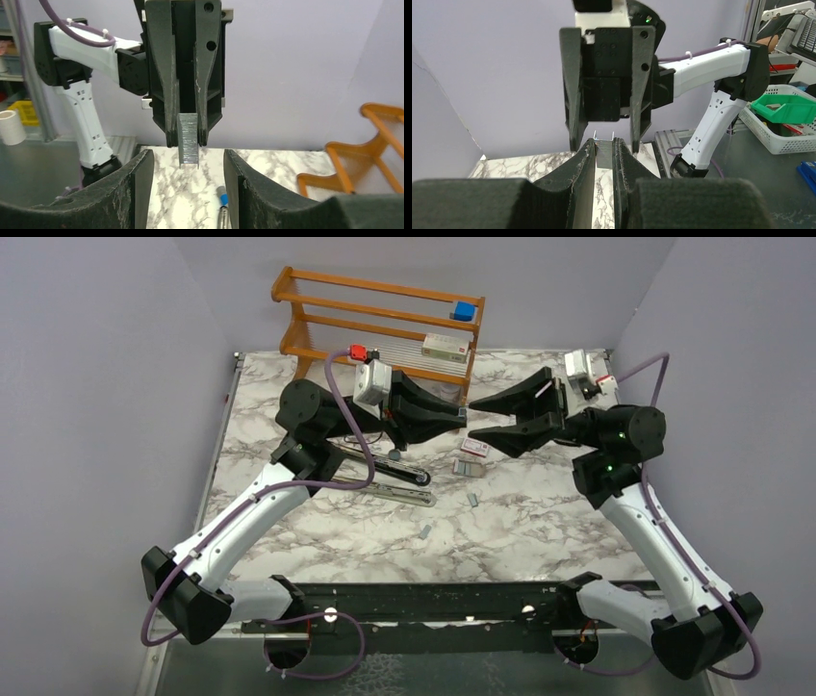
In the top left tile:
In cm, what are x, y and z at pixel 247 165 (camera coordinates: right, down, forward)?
(2.1, 2.3, 10.8)

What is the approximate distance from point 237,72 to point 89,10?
0.479 meters

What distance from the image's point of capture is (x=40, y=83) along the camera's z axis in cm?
75.2

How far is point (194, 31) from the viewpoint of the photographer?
20.5 cm

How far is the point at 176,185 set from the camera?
722 millimetres

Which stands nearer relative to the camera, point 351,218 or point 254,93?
point 351,218

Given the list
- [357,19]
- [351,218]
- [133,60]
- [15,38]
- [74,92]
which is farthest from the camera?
[357,19]

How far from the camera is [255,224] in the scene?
6.9 cm

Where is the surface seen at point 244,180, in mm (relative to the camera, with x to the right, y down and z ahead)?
(16, 25, 91)

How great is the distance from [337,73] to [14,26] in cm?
99.2

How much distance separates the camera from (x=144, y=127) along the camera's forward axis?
34.92 inches

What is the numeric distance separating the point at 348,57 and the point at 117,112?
80.2 centimetres

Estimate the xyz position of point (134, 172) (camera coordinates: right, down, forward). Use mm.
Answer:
(-29, 25, 102)

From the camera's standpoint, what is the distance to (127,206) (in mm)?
92

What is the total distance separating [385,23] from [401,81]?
0.616ft

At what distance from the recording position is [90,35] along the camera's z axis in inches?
15.62

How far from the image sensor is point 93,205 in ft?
0.212

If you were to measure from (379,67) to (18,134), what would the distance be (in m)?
1.175

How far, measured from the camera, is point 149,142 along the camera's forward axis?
0.919 metres

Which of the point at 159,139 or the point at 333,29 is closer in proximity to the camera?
the point at 333,29

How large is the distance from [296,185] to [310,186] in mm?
49

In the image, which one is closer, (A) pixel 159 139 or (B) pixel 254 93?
(B) pixel 254 93

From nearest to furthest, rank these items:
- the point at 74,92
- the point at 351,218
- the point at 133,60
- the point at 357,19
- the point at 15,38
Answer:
the point at 351,218
the point at 133,60
the point at 74,92
the point at 15,38
the point at 357,19
